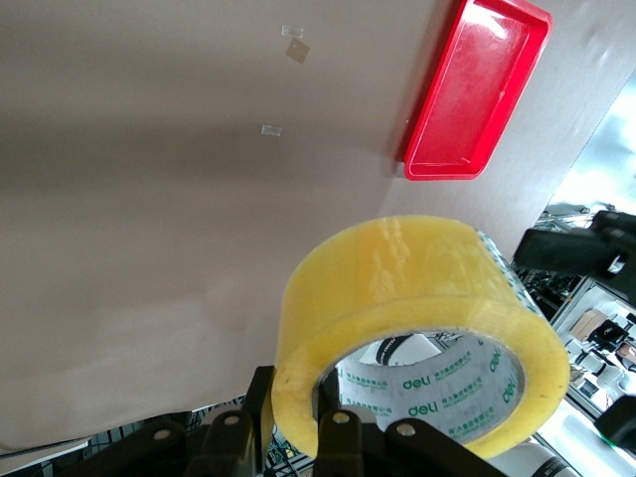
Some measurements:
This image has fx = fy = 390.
### please estimate depth for point (281, 19)
487 mm

### please estimate depth for point (493, 75)
760 mm

### please estimate depth for point (107, 290)
563 mm

